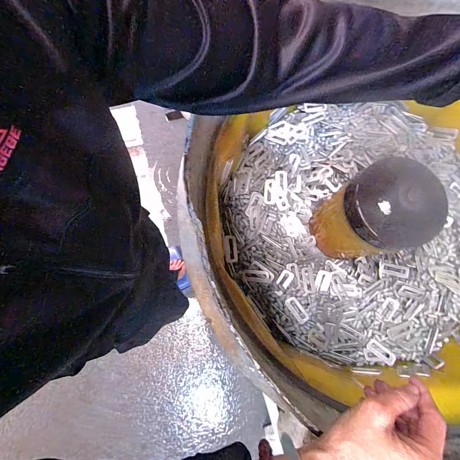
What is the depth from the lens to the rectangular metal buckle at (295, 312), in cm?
55.6
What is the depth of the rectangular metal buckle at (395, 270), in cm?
60.9
